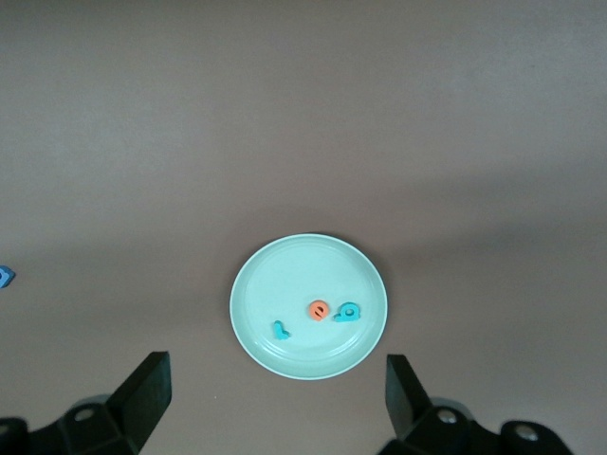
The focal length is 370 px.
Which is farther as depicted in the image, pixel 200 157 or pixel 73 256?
pixel 73 256

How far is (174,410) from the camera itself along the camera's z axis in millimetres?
526

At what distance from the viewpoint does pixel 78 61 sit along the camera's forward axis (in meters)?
0.423

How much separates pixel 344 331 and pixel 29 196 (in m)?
0.438

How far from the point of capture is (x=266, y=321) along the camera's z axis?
1.593ft

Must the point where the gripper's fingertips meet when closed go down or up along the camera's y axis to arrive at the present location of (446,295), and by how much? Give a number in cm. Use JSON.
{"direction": "down", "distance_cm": 2.7}

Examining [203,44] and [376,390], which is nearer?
[203,44]

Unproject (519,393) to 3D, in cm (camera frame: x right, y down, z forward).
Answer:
(29.9, 23.1, 50.9)

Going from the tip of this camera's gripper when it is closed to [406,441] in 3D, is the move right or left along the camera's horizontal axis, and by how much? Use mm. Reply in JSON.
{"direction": "right", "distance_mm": 36}

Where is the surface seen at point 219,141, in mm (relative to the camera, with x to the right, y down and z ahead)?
(-104, -105, 441)

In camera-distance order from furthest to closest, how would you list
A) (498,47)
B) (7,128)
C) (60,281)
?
(60,281), (7,128), (498,47)

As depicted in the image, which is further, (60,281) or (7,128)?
(60,281)

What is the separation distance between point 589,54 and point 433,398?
470 millimetres

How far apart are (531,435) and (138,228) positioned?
0.464 m

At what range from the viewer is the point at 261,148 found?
1.449ft

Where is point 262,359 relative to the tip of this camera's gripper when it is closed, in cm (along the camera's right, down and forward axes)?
(-4.7, 11.2, 31.8)

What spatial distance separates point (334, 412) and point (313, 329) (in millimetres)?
136

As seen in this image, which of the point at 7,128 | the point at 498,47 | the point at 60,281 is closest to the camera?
the point at 498,47

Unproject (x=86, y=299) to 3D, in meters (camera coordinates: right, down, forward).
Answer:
(-0.294, 0.094, 0.488)

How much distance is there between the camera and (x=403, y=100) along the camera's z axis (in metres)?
0.427

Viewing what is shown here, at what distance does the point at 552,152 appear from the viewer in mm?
437

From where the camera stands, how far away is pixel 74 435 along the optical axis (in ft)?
0.318

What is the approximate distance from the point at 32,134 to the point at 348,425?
1.856 ft

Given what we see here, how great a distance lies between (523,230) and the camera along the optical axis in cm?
45.8

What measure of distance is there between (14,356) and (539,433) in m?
0.638

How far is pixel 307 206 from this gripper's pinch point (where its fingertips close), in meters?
0.306

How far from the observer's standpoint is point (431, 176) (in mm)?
446
